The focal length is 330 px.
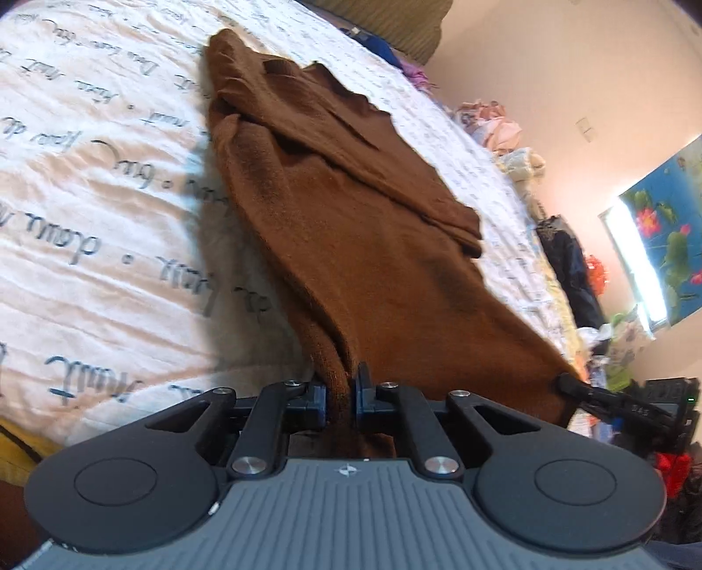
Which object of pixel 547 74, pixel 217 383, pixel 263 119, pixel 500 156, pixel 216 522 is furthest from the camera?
pixel 547 74

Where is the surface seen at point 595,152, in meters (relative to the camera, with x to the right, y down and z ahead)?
(1.795, -1.022, 1.674)

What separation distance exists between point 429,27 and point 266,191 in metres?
2.203

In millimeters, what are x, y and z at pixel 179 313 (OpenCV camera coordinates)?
(-82, 9, 148)

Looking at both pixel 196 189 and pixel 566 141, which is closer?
pixel 196 189

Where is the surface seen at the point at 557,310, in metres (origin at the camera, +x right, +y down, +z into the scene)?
(0.517, 0.037, 0.677)

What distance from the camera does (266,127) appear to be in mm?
234

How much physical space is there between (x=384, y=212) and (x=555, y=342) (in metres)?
0.492

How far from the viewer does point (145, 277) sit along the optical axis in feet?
0.464

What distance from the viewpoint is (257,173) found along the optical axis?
0.187 meters

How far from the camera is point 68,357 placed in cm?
10.0

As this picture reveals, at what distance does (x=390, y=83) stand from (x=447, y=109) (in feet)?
3.369

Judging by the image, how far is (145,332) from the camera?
0.131 metres

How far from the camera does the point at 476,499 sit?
5.2cm

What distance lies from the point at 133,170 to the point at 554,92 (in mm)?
2605

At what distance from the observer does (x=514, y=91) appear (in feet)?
5.939

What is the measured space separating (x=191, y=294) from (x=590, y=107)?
2.652m

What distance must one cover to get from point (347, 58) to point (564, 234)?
1.099 m

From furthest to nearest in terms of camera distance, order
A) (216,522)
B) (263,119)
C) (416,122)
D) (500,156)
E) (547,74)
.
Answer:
(547,74)
(500,156)
(416,122)
(263,119)
(216,522)

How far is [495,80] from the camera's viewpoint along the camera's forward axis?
1.844 metres

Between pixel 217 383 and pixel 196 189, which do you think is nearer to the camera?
pixel 217 383

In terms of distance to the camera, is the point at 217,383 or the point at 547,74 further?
the point at 547,74

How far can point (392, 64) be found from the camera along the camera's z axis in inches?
40.28
